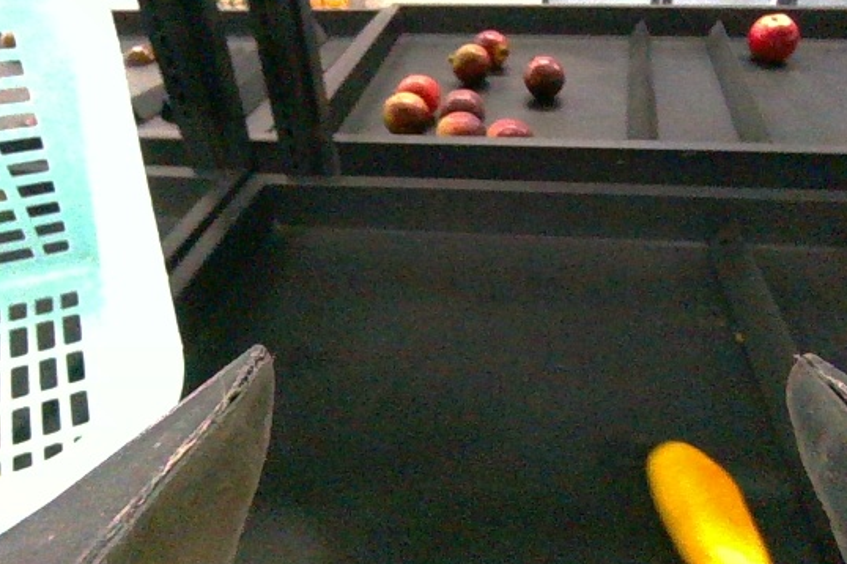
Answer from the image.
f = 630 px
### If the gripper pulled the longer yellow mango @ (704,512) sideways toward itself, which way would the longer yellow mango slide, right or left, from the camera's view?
left

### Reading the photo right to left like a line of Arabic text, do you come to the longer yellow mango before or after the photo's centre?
before

